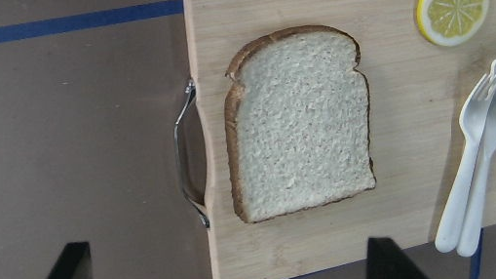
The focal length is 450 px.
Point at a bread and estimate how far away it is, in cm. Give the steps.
Position in the image: (297, 102)
Endpoints: (287, 28), (307, 208)
Apparent span = sqrt((307 - 287)^2 + (208 - 28)^2) = 181 px
Actual span: about 13.5 cm
Distance from the camera = focal length * actual span / apparent span = 450 * 13.5 / 181 = 33.6 cm
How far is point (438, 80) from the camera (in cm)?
35.1
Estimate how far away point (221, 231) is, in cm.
34.0
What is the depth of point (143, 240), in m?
0.344
